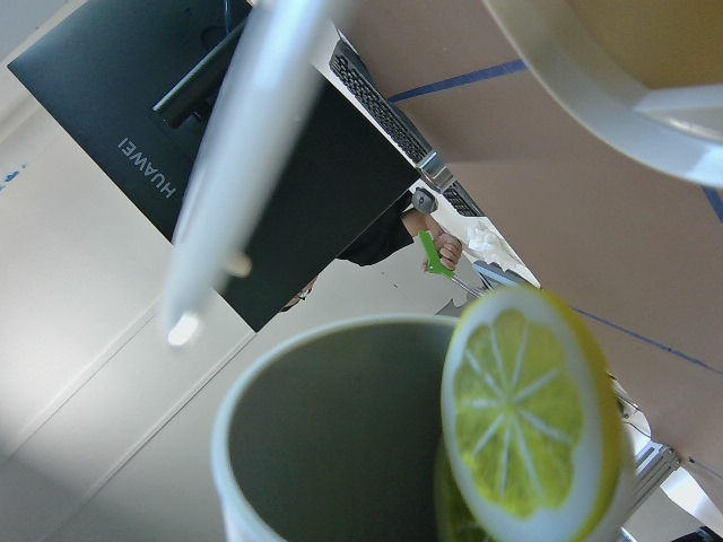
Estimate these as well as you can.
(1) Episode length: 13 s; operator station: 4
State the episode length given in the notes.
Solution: 13 s
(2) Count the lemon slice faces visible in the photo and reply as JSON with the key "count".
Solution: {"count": 1}
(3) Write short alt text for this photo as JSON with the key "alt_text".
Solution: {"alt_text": "Tilted close-up of a cut citrus fruit beside a round, pale-rimmed object, with a desk, a monitor and a hand holding a green-handled tool behind."}
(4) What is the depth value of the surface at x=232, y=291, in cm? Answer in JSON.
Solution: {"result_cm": 70.4}
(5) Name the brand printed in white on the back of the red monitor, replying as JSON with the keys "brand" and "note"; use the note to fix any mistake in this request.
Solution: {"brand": "HUAWEI", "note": "The monitor is black, not red."}
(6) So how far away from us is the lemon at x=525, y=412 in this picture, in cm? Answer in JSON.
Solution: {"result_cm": 11.6}
